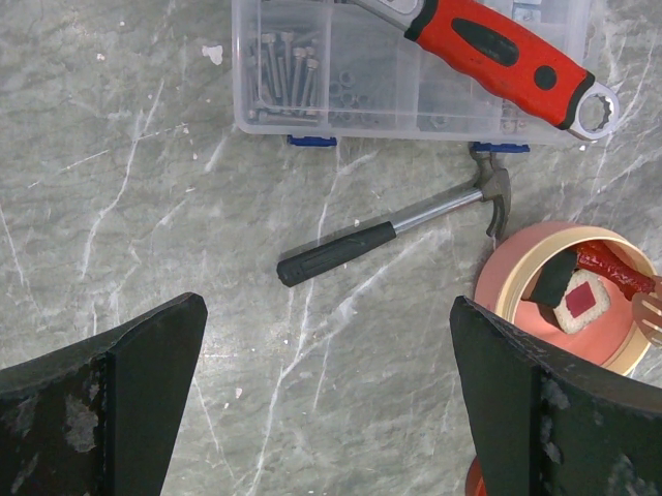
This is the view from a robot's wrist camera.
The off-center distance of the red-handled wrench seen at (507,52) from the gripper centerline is 9 centimeters to the right.
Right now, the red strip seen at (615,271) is 24 centimeters from the gripper tips.
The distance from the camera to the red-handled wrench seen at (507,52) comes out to 23 centimeters.
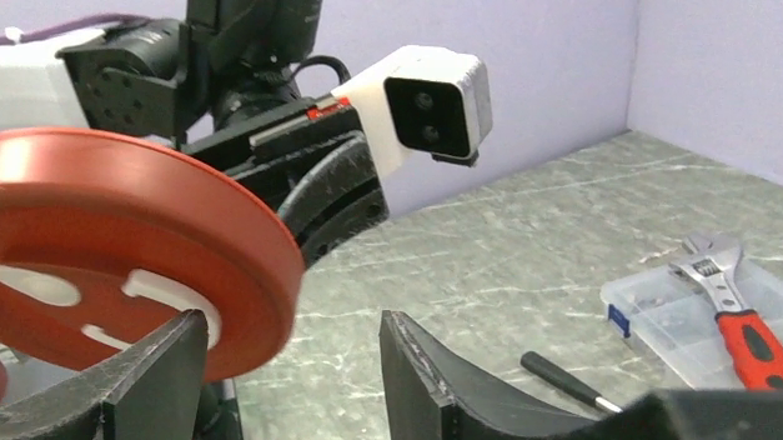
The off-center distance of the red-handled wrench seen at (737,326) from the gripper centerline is 35 centimeters to the right.
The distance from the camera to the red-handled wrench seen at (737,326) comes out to 43 centimeters.
